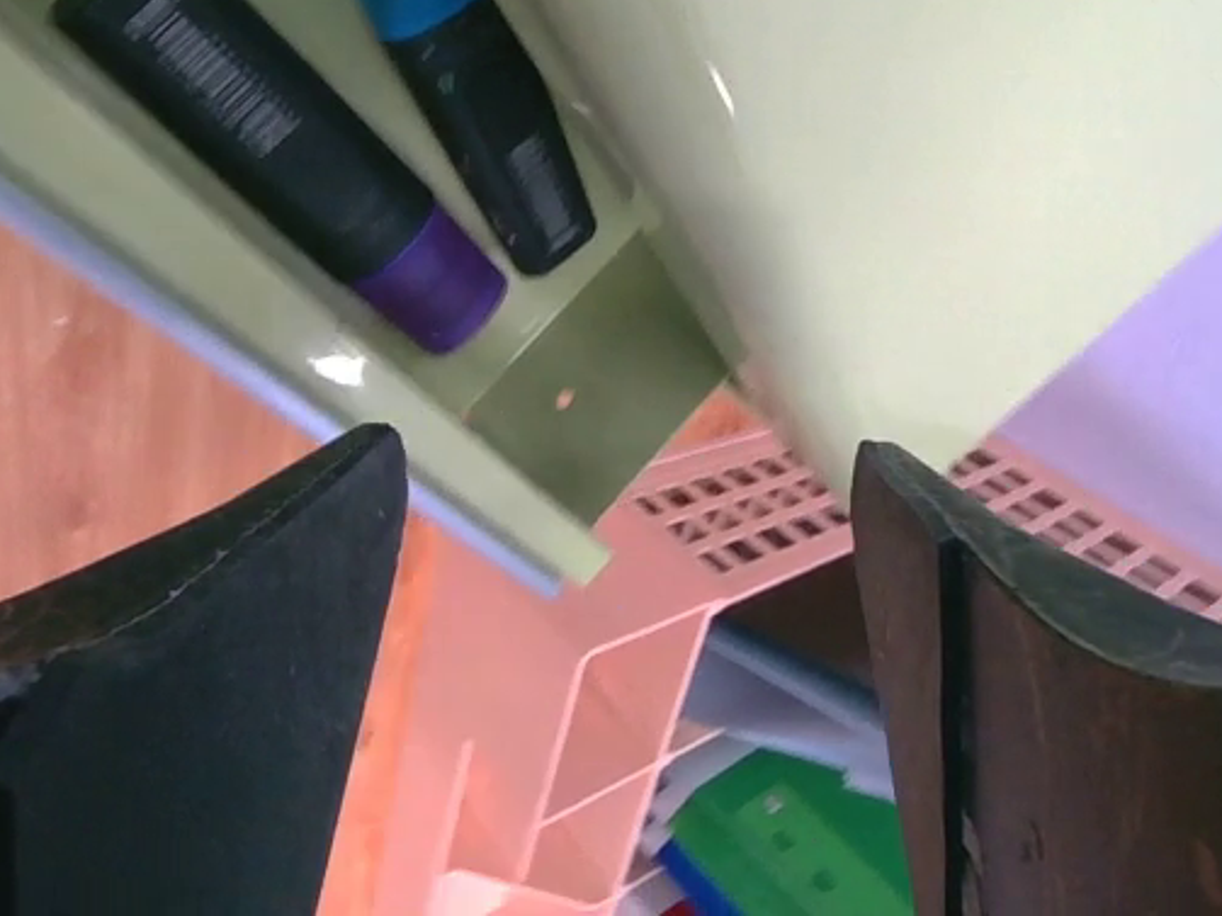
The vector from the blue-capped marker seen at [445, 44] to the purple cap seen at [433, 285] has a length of 50 mm.
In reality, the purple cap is 24 mm wide.
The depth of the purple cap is 220 mm.
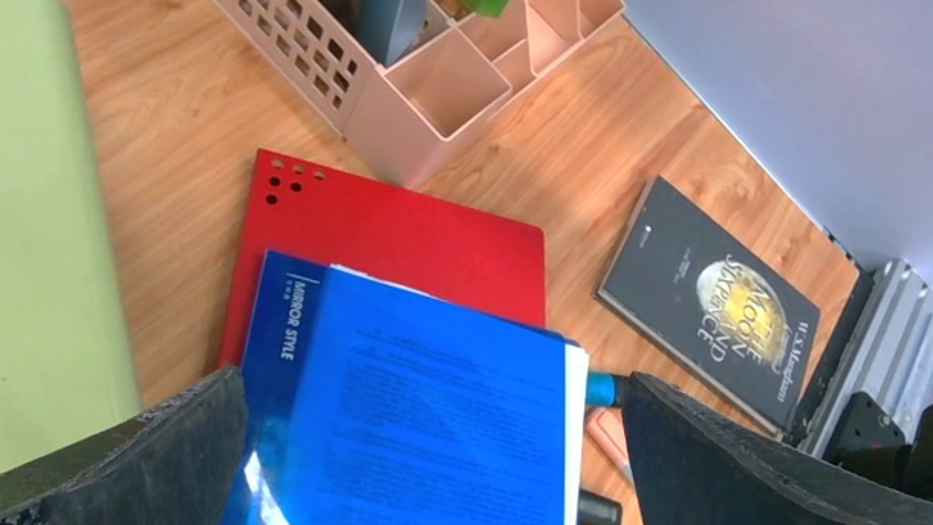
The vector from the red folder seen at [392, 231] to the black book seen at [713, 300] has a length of 306 mm.
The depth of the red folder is 487 mm.
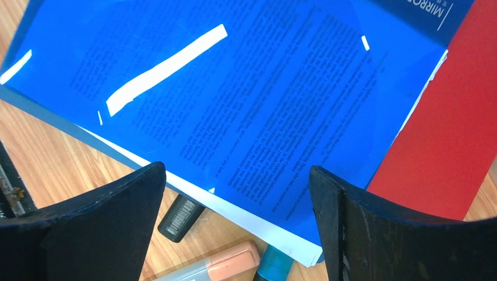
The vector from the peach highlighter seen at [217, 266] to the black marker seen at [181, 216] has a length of 54 mm.
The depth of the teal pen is 217 mm.
